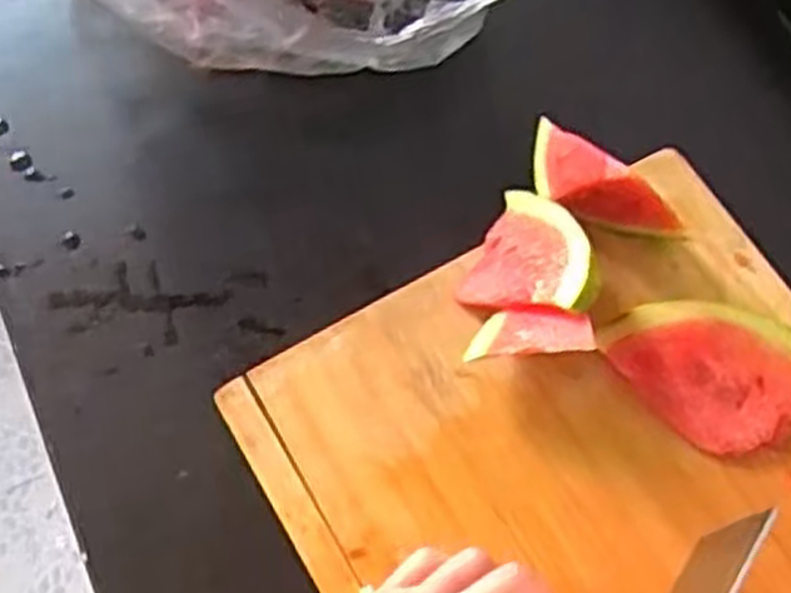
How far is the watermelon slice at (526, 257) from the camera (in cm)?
53.1
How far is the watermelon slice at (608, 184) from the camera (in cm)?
54.0
